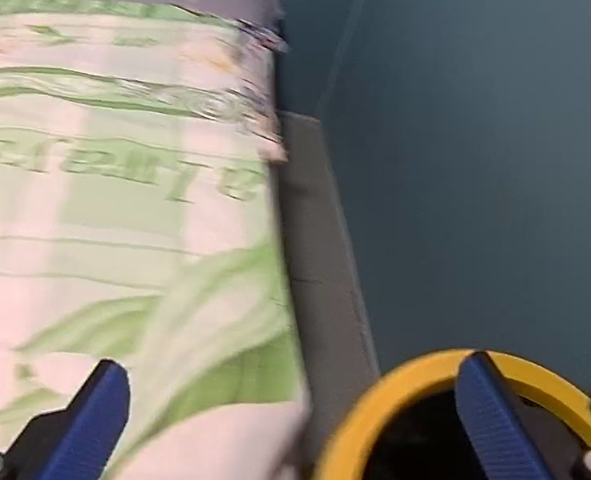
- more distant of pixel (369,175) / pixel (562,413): pixel (369,175)
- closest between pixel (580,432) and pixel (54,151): pixel (580,432)
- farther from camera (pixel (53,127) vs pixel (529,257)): pixel (529,257)
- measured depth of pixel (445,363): 32.6 cm
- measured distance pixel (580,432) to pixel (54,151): 57.6 cm
